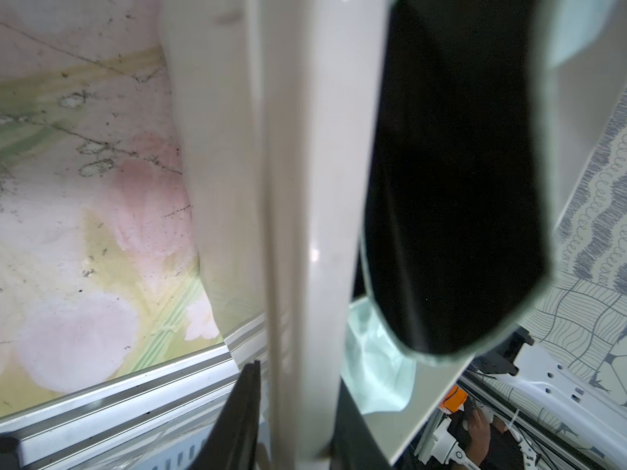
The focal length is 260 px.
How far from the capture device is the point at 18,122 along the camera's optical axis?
0.103 meters

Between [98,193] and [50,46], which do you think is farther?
[98,193]

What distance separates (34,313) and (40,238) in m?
0.042

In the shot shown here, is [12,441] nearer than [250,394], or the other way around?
[250,394]

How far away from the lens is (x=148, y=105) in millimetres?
134

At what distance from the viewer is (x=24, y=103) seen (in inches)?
4.05

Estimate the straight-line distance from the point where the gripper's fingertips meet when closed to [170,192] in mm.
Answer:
125

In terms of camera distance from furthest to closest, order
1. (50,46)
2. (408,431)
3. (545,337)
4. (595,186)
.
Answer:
(545,337)
(595,186)
(408,431)
(50,46)

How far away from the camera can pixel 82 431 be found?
0.566 feet

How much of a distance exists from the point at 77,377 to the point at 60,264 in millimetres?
77

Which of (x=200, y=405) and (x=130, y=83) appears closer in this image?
(x=130, y=83)

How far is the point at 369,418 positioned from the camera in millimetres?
146

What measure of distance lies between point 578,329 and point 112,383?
2.624 ft

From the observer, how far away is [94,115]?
120 millimetres

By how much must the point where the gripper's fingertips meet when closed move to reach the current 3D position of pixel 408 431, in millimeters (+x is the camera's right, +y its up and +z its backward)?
(58, -48, -50)

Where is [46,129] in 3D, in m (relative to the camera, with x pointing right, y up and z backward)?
(-0.125, 0.046, -0.110)

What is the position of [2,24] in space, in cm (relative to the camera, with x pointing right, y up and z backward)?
(-12.4, 7.9, -9.2)

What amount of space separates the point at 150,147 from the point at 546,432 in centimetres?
97.7

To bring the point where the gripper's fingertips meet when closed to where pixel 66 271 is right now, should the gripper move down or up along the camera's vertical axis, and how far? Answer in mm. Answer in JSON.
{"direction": "up", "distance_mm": 29}

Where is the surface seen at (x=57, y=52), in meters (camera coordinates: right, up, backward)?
(-0.114, 0.076, -0.104)

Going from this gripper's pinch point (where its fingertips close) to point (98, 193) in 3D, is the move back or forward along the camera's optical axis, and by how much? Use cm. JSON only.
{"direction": "forward", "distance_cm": 3.6}

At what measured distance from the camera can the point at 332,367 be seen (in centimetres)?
6.4

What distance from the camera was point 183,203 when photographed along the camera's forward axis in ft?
0.543

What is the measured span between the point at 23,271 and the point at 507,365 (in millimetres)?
490

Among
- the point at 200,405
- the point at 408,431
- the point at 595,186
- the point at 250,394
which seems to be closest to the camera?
the point at 250,394

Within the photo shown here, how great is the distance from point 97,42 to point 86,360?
0.173 metres

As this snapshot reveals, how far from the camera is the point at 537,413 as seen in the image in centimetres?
70.4
